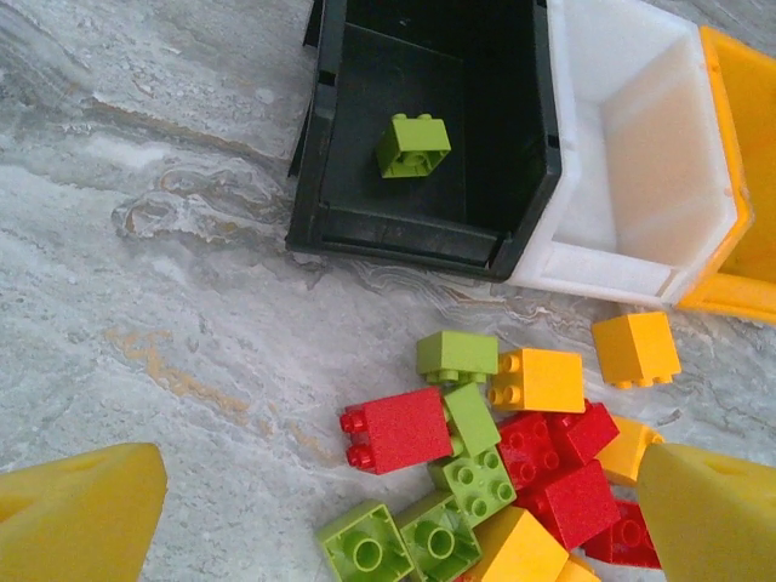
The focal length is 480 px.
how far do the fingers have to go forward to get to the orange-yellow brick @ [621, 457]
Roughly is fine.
13 cm.
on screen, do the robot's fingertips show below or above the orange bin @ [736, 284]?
Below.
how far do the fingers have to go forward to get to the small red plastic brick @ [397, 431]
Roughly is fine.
10 cm.
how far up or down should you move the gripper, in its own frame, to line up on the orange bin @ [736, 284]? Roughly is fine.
Down: 5 cm.
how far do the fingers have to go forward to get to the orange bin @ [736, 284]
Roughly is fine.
21 cm.
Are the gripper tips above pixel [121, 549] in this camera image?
Yep.
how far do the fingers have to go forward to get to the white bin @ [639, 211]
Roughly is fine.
25 cm.
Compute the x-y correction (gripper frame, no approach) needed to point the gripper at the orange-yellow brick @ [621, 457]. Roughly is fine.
Right: 12 cm, down: 12 cm.
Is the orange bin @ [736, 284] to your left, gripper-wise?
Nope.
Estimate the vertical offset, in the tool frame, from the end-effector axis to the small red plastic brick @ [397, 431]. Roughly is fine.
Down: 8 cm.
